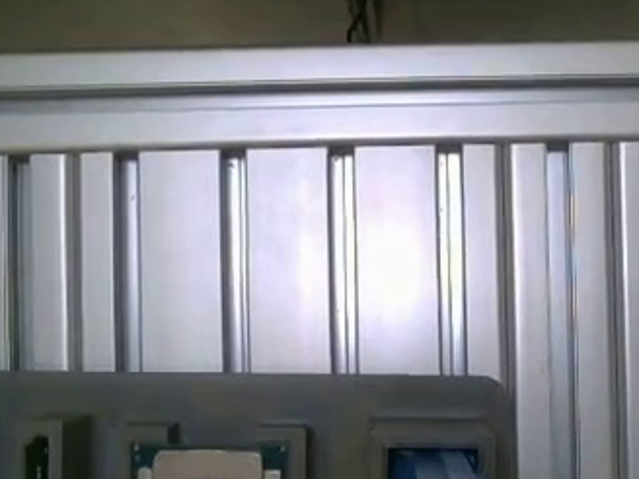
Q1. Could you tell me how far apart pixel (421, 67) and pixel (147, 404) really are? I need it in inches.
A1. Roughly 6 inches.

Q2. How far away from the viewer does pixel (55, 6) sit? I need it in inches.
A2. It's about 48 inches away.

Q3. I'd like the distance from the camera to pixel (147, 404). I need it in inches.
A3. It's roughly 11 inches from the lens.

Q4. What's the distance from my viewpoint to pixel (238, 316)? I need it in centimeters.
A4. That's 28 centimeters.

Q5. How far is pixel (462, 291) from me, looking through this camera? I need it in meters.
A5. It's about 0.28 meters away.

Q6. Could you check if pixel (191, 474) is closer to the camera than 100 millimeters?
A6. No

